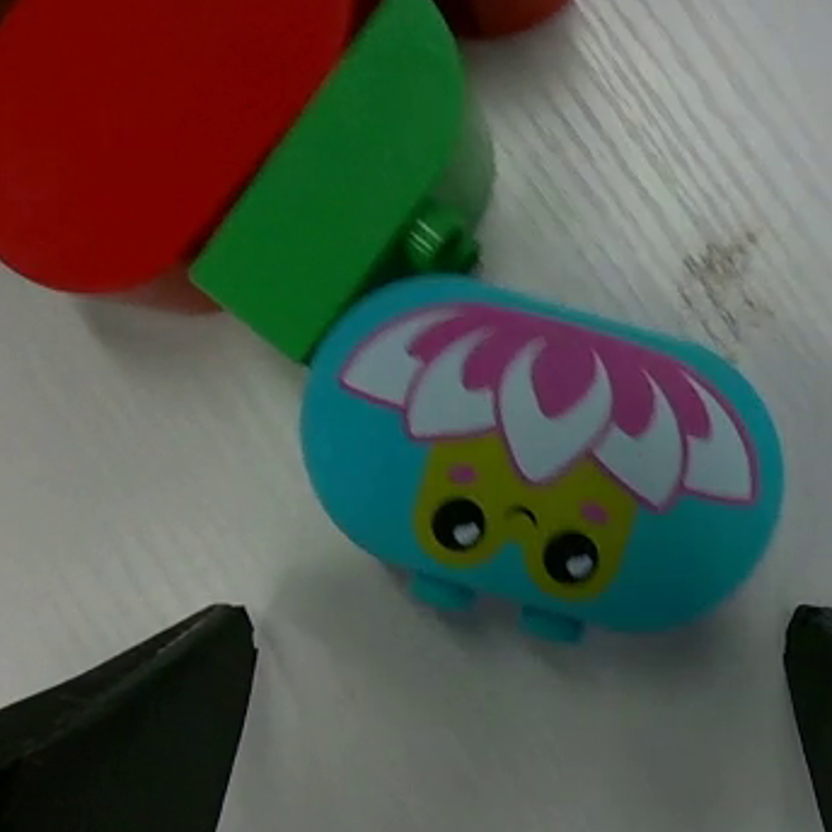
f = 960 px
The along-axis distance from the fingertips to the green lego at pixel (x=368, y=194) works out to 2.5 centimetres.
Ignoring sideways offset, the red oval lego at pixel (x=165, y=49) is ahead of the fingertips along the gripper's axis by 3.9 centimetres.
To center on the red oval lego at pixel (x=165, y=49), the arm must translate left.
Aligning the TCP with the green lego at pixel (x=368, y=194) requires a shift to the left.
